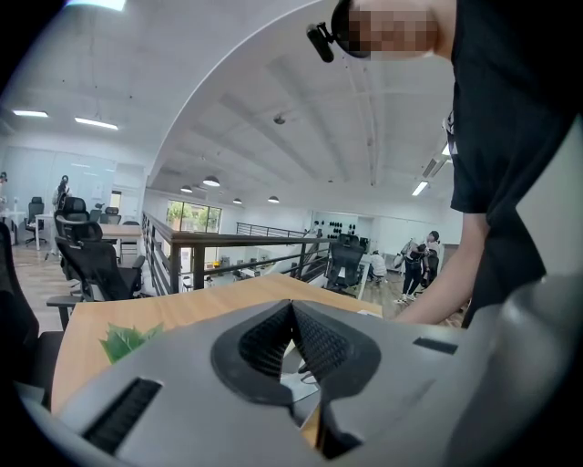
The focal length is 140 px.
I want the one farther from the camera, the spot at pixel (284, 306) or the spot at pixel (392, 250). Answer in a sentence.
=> Checking the spot at pixel (284, 306) against the spot at pixel (392, 250), the farther from the camera turns out to be the spot at pixel (392, 250).
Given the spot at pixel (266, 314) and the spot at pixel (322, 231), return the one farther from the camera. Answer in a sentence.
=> Between the spot at pixel (266, 314) and the spot at pixel (322, 231), the one lying at greater depth is the spot at pixel (322, 231).
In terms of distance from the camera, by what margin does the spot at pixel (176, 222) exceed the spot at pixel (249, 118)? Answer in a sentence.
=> The front-to-back separation from the spot at pixel (249, 118) back to the spot at pixel (176, 222) is 2.4 metres.
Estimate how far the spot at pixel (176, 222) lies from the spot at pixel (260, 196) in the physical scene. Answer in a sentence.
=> The distance from the spot at pixel (260, 196) to the spot at pixel (176, 222) is 4.2 metres.
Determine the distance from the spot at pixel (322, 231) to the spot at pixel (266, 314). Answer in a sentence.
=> The distance of the spot at pixel (322, 231) from the spot at pixel (266, 314) is about 5.9 metres.
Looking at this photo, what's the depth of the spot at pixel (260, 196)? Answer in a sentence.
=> The camera sees the spot at pixel (260, 196) at a depth of 6.8 metres.
